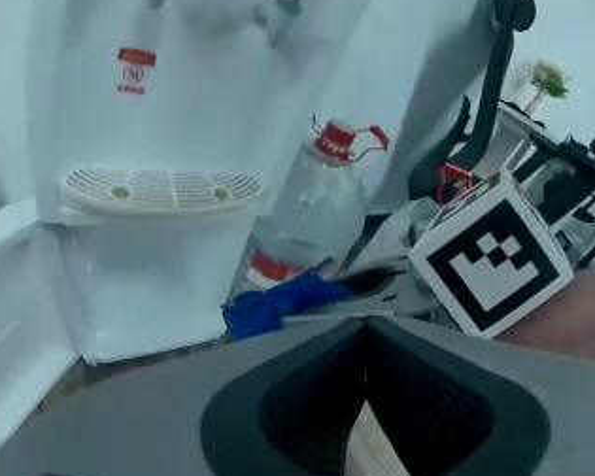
more distant of point x=484, y=206 / point x=106, y=138: point x=106, y=138
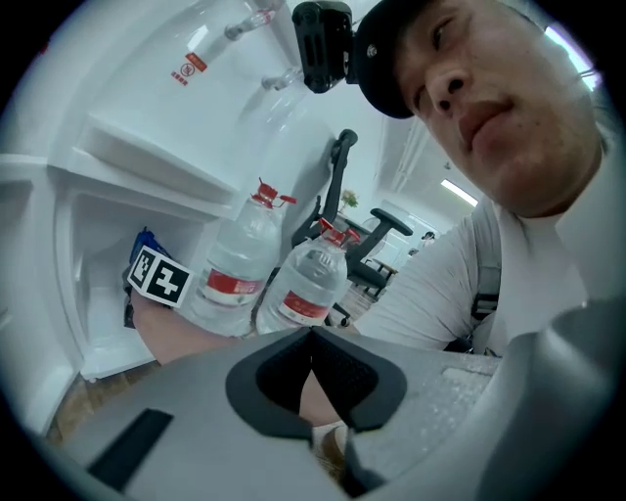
more distant of point x=414, y=146 / point x=318, y=288: point x=414, y=146
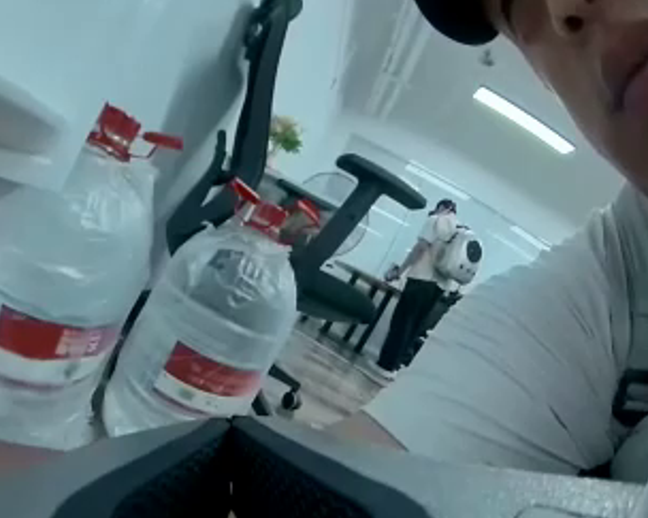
more distant of point x=244, y=237 / point x=186, y=118: point x=186, y=118
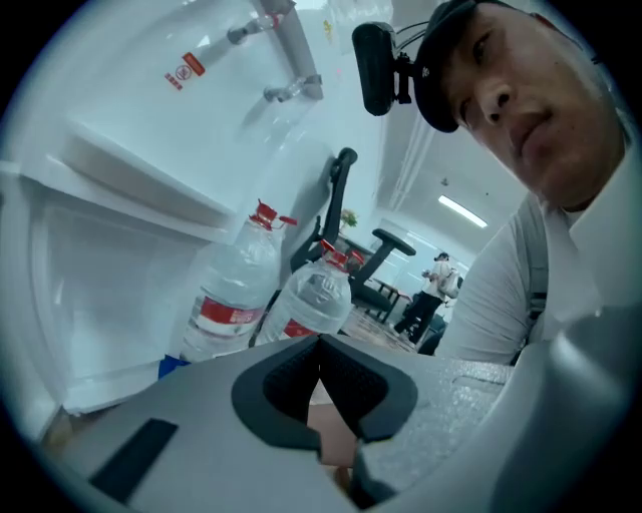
more distant of point x=281, y=314 / point x=223, y=183: point x=281, y=314
